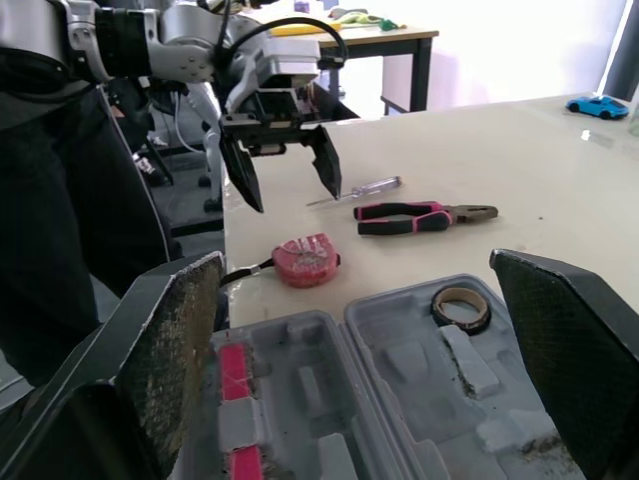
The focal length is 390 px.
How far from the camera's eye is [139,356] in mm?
60

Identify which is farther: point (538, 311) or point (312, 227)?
point (312, 227)

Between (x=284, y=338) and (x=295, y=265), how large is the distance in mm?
84

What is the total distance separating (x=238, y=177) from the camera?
1.149 ft

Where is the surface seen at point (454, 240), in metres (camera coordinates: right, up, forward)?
(0.138, -0.001, 0.397)

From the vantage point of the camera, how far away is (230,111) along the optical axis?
34.5 centimetres

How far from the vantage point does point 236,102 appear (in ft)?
1.114

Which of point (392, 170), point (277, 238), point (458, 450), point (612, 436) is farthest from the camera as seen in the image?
point (392, 170)

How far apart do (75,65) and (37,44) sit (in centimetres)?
3.3

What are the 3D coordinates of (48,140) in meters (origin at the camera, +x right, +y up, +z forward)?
(-0.455, 0.165, 0.647)

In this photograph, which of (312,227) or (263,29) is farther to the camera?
(312,227)

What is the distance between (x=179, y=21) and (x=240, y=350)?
0.946ft

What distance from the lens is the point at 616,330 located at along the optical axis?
61mm

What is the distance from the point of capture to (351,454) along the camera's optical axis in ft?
0.705

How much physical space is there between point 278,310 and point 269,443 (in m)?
0.122

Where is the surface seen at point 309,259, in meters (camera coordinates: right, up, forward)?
(-0.010, -0.019, 0.364)

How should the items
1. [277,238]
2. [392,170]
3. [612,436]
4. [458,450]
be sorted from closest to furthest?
1. [612,436]
2. [458,450]
3. [277,238]
4. [392,170]

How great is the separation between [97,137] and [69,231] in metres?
0.194

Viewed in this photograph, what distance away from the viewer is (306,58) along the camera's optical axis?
326 mm

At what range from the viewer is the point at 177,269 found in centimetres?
7.8

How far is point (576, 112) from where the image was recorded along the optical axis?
0.731m

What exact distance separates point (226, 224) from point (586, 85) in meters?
0.902
